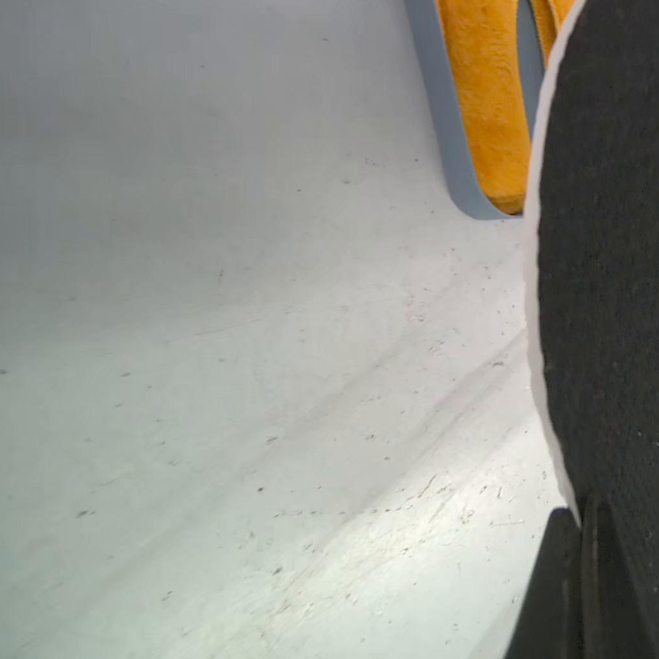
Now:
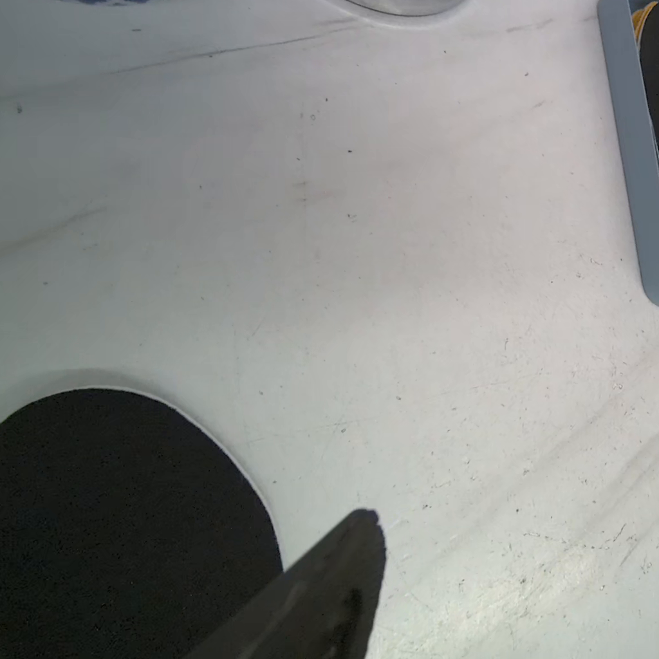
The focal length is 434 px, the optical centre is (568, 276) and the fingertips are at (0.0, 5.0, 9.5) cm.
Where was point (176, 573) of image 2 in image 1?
out of view
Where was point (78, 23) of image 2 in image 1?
out of view
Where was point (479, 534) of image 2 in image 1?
[196, 528]
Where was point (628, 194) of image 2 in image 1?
[421, 73]
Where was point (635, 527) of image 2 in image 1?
[449, 476]
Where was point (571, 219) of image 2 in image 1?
[330, 105]
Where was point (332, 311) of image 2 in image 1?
out of view
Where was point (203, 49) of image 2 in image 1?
out of view
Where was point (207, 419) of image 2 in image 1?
out of view
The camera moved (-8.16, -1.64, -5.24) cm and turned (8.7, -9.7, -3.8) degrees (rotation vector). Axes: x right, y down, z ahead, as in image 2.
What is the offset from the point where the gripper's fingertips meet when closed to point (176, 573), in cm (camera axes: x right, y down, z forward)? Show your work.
Same point in image 1: out of view, so can't triangulate
Depth by eye ≈ 16.7 cm
Right of the camera ≈ -15.2 cm
Down from the camera ≈ 10.7 cm
From the fingertips = (right, down, depth) − fingertips = (-15.2, 10.7, 16.7) − (0.0, 5.0, 9.5) = (-15.2, 5.7, 7.2) cm
Is that point where the fingertips would close? no
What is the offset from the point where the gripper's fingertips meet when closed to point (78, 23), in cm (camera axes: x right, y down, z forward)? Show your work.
Same point in image 1: out of view, so can't triangulate
Depth by eye ≈ 17.9 cm
Right of the camera ≈ -20.3 cm
Down from the camera ≈ -9.8 cm
From the fingertips = (right, down, depth) − fingertips = (-20.3, -9.8, 17.9) − (0.0, 5.0, 9.5) = (-20.3, -14.8, 8.4) cm
Is that point where the fingertips would close? no
